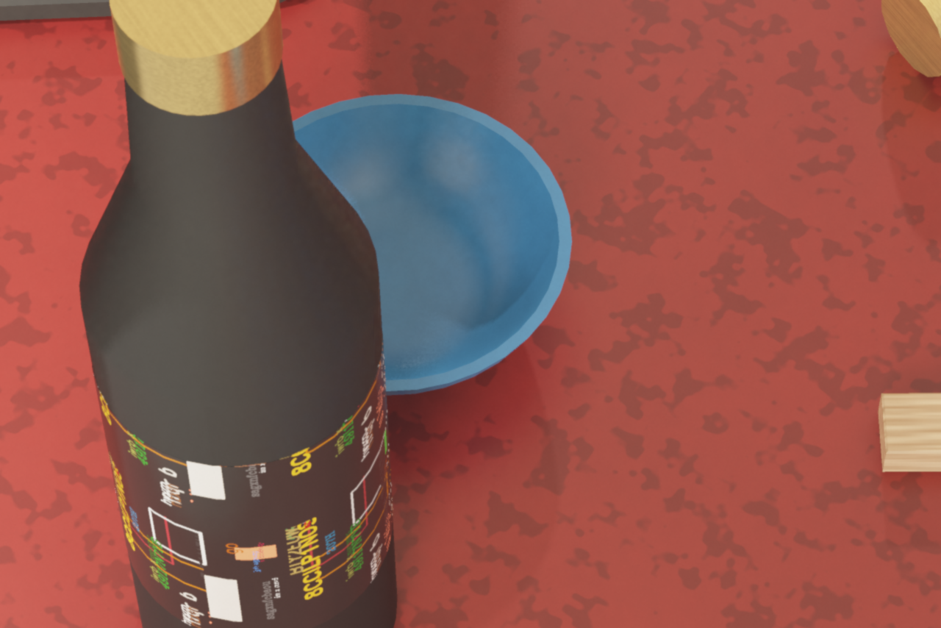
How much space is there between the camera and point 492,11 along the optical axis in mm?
898

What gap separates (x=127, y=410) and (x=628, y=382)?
182mm

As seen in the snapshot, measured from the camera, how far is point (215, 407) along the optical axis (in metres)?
0.671

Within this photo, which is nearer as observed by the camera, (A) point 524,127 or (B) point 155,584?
(B) point 155,584

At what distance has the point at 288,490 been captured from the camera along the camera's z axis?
0.702 metres

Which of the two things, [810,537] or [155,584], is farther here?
[810,537]

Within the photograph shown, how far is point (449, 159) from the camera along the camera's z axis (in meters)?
0.854

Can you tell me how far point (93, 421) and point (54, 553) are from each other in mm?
37

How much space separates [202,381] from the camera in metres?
0.668

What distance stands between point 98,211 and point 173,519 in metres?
0.167

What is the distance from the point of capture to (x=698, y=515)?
0.815m

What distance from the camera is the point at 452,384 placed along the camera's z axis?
0.811m

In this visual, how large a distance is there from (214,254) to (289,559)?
101 mm

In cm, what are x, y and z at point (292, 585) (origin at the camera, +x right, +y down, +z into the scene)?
(-3.8, 5.8, 73.6)

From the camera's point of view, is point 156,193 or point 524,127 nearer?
point 156,193

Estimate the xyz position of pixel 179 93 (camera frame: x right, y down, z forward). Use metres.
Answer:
(-0.052, -0.039, 0.610)

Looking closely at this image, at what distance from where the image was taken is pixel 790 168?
870 mm
